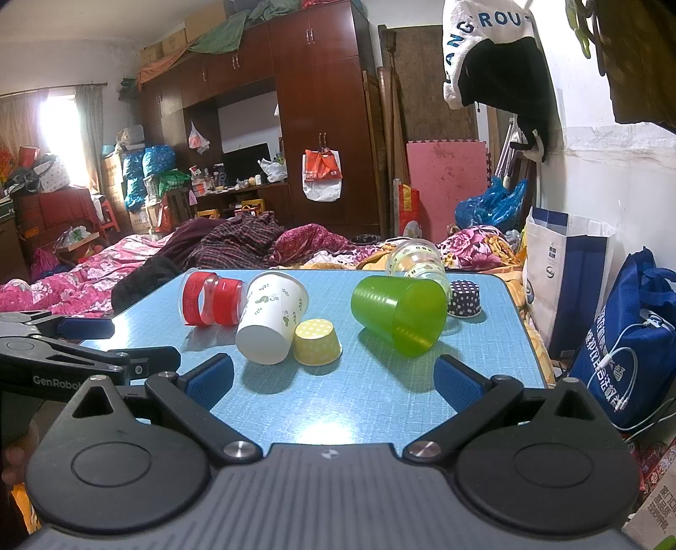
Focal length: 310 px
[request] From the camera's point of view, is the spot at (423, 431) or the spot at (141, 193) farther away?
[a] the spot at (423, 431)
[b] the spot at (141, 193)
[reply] b
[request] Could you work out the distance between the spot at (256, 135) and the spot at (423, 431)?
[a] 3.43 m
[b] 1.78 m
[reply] a
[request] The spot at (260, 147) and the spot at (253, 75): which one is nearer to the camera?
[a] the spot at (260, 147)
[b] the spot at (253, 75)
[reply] b
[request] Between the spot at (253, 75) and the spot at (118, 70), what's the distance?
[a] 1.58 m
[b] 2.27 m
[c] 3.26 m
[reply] b
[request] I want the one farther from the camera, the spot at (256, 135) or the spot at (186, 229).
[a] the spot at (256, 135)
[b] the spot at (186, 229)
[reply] a
